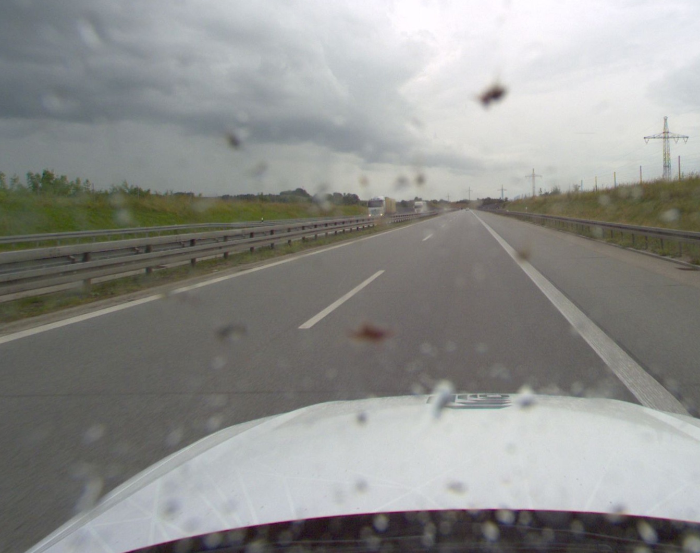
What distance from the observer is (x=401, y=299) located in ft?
28.5

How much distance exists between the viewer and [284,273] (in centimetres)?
1337

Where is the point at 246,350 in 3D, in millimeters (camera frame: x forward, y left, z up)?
(6108, 1051, -767)

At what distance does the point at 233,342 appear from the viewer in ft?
21.7

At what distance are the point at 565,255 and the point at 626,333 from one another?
9539 millimetres

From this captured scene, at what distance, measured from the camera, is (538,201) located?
6250 cm

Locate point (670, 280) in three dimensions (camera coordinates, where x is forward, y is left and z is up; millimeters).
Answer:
(8890, -6213, -146)

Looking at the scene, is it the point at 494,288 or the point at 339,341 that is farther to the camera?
the point at 494,288

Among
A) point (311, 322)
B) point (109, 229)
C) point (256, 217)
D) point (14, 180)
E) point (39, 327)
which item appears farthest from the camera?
point (256, 217)

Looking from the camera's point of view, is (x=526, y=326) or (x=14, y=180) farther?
(x=14, y=180)

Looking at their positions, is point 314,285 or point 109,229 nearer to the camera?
point 314,285

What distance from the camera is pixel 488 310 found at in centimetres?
741

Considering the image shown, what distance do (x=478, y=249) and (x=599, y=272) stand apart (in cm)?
762

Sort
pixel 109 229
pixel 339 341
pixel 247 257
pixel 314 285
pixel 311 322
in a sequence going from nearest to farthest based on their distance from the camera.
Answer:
pixel 339 341 < pixel 311 322 < pixel 314 285 < pixel 247 257 < pixel 109 229

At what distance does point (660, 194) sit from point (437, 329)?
20501mm

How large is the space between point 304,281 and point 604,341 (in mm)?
7389

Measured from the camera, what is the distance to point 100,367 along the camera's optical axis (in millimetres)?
5944

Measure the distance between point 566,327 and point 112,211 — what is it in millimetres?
39829

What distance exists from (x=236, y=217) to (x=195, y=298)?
50.4 m

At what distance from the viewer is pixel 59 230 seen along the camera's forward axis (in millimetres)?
32615

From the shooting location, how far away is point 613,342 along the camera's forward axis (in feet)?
17.4

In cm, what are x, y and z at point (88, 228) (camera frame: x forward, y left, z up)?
(3539, 1553, 323)

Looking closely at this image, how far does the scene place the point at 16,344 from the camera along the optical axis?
23.8 ft
